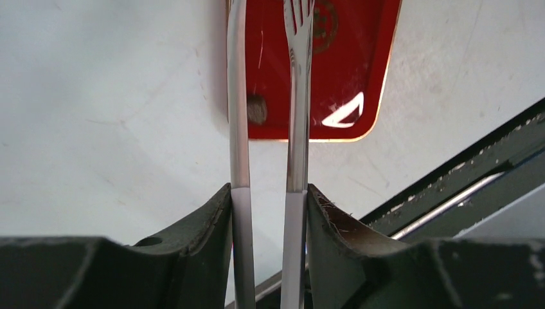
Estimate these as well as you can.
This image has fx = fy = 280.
> Tell me whether the jaws would still fall short of the red tray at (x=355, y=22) once pushed 10 cm along their axis.
Yes.
> Please report the left/right offset of the red tray from the gripper. Use cm. A rough figure will do. Reply in plain English.
Approximately 9 cm to the right.
